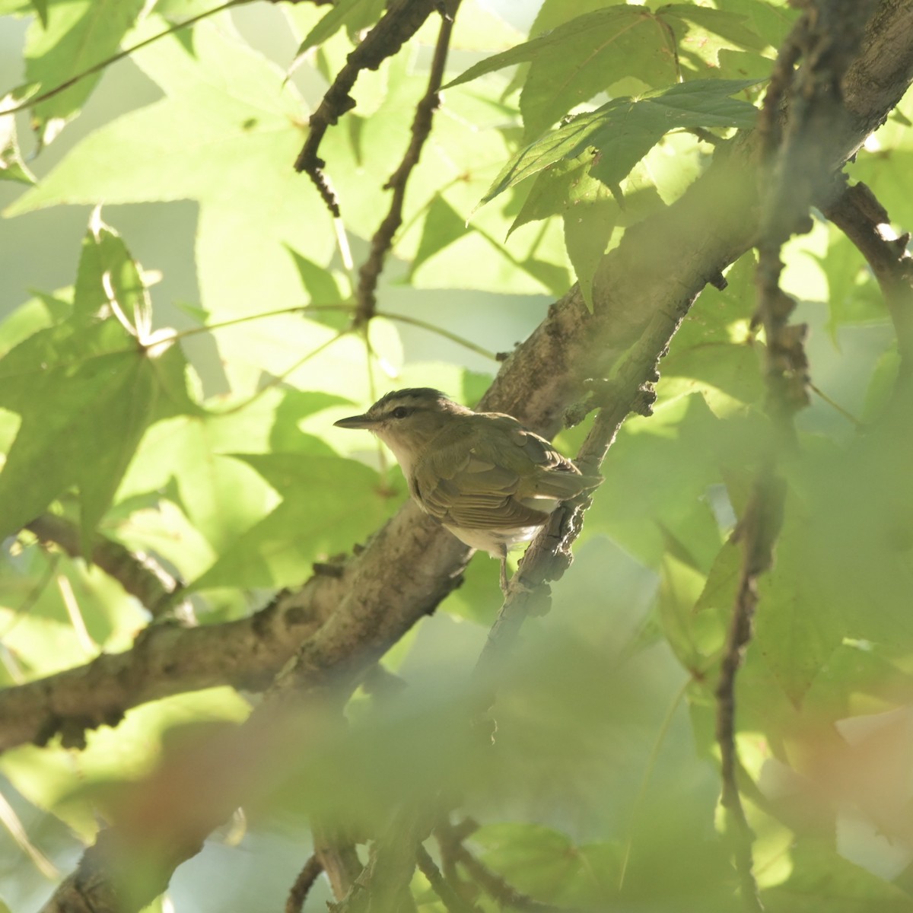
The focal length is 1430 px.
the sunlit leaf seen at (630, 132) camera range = 462 millimeters
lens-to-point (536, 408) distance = 594 millimeters
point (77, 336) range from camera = 652 millimeters
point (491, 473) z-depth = 667 millimeters
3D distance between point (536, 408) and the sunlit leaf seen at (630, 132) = 158 millimeters
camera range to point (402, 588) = 620 millimeters
